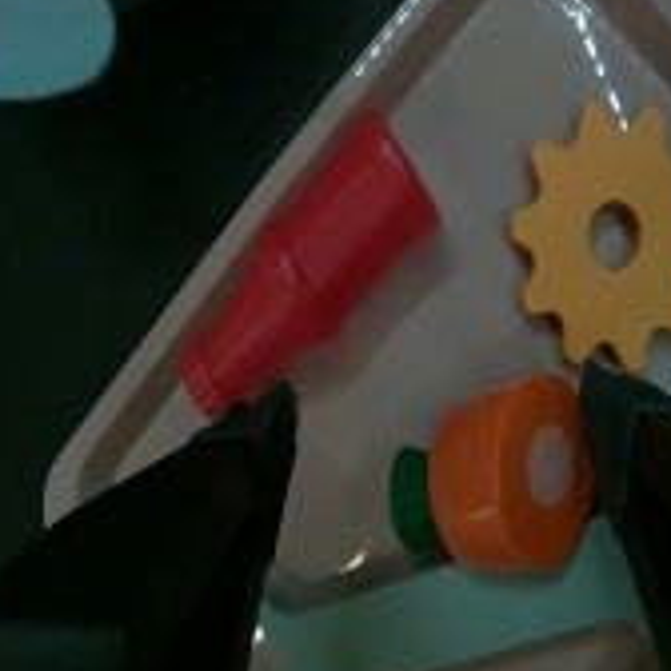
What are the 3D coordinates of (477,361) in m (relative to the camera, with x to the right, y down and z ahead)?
(0.039, 0.005, 0.171)

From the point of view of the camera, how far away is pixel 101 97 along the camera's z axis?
20.1cm

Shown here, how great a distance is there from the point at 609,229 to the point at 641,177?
0.01 metres

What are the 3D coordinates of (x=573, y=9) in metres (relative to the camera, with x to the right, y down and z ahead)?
(0.064, -0.066, 0.162)

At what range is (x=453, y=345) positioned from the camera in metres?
0.17

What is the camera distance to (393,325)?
0.18 meters

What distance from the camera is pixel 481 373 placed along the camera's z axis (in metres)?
0.17

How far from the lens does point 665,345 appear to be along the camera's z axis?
6.23 inches

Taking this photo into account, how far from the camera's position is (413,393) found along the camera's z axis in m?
0.18

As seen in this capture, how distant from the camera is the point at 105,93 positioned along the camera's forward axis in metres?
0.20

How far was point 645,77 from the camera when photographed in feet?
0.52

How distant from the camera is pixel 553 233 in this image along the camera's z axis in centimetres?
16.0

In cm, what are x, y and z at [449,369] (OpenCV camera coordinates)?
(3.2, 0.7, 17.3)
